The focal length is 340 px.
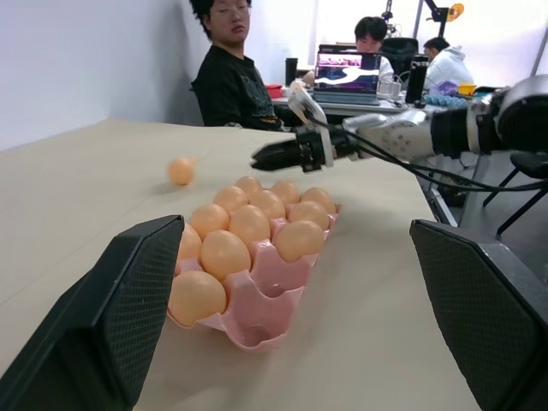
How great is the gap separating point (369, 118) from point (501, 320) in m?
0.39

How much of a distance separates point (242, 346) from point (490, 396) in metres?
0.15

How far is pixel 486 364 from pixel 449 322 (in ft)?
0.04

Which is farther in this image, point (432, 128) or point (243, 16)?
point (243, 16)

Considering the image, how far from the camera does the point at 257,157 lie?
44.9cm

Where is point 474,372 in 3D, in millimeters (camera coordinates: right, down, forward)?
(44, 36, 72)

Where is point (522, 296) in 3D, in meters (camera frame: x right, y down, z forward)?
(0.046, 0.016, 0.061)

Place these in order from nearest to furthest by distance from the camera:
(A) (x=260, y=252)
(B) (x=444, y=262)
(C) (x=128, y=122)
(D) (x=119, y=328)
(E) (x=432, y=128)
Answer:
(D) (x=119, y=328) → (B) (x=444, y=262) → (A) (x=260, y=252) → (E) (x=432, y=128) → (C) (x=128, y=122)

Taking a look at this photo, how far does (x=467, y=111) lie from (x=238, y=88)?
89.4 centimetres

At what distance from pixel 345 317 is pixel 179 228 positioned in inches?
8.26

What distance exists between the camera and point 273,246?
10.76 inches

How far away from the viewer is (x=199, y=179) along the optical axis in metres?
0.54

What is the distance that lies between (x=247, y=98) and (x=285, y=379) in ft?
3.54

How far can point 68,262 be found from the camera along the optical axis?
327mm

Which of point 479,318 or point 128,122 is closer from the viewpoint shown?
point 479,318

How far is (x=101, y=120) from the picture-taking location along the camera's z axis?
875 millimetres

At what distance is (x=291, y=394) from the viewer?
0.21m

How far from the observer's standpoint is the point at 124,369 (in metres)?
0.07

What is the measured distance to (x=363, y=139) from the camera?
1.336 ft

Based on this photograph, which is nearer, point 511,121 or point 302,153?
point 511,121

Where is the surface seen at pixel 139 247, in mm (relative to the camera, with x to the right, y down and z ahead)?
(-29, 9, 74)

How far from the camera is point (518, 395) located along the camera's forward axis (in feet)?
0.20

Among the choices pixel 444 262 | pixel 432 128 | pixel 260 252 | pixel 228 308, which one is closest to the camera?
pixel 444 262
